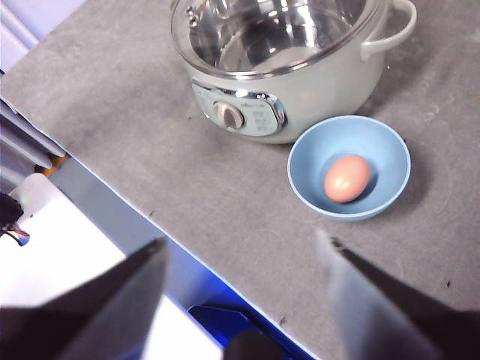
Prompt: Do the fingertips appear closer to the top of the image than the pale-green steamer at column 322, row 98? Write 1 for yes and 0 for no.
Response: 0

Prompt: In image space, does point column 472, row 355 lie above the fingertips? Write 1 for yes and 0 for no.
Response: 0

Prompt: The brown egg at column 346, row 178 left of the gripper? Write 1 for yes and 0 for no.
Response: 0

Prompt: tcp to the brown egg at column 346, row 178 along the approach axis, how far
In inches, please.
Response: 8.6 in

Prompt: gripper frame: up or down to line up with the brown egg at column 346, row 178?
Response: Down

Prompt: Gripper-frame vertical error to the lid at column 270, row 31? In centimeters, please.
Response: Up: 9.5 cm

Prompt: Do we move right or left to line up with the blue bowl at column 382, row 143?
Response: Right

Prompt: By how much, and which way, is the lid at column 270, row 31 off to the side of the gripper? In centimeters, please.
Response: Right: 3.7 cm

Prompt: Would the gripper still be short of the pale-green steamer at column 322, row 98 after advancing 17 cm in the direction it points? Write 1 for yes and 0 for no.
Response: 1

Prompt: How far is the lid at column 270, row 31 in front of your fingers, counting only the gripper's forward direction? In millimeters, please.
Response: 428 mm

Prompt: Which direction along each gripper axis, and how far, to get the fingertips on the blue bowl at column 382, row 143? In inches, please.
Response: Right: 5.8 in / down: 1.0 in / forward: 9.4 in

